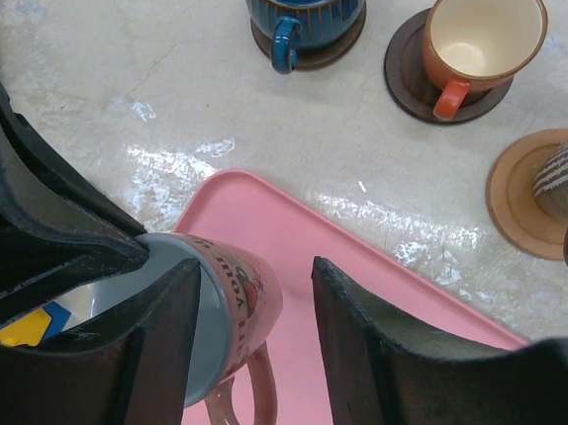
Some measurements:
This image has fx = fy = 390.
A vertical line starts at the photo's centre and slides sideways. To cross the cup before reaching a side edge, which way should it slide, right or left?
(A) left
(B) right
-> B
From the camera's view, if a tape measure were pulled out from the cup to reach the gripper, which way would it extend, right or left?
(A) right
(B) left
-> B
